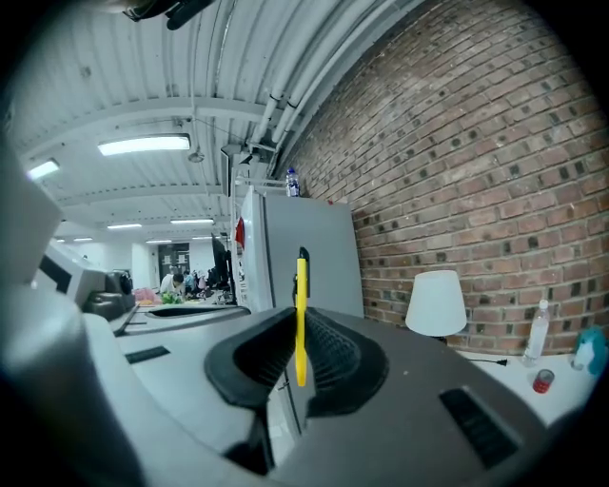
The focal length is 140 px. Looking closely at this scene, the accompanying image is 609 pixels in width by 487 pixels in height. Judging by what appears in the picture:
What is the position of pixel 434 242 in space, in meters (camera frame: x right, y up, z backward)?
(0.535, -0.017, -0.463)

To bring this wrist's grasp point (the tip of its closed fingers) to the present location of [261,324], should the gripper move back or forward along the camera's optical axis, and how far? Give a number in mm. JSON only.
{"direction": "back", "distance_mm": 37}

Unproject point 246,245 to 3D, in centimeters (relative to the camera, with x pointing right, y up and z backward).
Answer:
(-25.5, -3.7, -63.4)

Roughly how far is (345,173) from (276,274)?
770 millimetres

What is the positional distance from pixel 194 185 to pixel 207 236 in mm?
1637

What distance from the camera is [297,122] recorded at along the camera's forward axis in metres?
1.366

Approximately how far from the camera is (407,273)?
570mm

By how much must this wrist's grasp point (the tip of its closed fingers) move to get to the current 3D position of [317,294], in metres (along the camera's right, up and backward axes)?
(0.071, -0.194, -0.495)

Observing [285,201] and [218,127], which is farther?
[218,127]

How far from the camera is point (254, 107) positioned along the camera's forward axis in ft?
3.884

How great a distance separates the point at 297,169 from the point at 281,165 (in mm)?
585

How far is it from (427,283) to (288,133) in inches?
76.91

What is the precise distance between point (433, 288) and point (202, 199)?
391.0 centimetres

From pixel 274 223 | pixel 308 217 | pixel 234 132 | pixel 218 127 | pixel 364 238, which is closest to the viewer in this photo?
pixel 274 223

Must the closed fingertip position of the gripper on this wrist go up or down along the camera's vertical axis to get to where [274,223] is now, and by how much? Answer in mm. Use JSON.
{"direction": "up", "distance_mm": 112}

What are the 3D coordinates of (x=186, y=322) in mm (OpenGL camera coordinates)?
(-79, -58, -73)

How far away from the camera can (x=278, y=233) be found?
56.5cm

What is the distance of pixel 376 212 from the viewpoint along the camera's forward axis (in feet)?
2.347

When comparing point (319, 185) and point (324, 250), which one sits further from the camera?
point (319, 185)

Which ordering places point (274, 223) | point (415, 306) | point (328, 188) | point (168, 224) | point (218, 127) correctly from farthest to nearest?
point (168, 224), point (218, 127), point (328, 188), point (274, 223), point (415, 306)

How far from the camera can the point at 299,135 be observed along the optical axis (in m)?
1.429

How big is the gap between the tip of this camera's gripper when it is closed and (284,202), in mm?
539

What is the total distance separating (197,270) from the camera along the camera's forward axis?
3496 mm

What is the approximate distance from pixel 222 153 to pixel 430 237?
7.402 ft

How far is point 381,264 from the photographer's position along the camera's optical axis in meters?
0.701

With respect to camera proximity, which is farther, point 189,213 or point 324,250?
point 189,213

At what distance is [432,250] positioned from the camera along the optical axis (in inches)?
18.57
